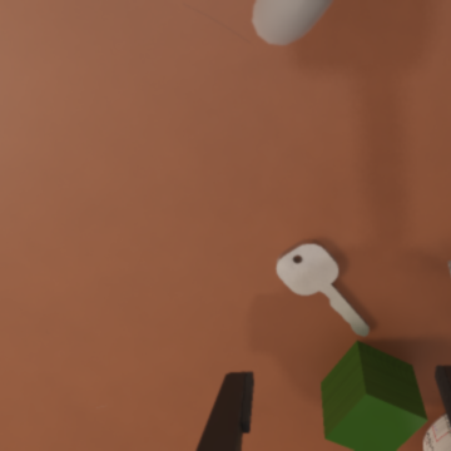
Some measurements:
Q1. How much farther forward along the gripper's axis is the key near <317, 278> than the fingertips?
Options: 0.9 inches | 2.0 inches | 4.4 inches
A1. 2.0 inches

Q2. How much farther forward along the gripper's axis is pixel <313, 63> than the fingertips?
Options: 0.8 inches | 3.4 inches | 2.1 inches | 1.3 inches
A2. 2.1 inches

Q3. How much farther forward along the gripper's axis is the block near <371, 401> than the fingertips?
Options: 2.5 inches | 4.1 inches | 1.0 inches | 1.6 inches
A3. 1.0 inches

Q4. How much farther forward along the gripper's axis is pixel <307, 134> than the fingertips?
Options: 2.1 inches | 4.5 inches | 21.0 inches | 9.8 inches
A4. 2.1 inches

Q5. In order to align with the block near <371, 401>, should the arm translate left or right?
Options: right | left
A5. right

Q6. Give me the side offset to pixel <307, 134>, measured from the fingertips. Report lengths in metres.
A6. Left by 0.011 metres.

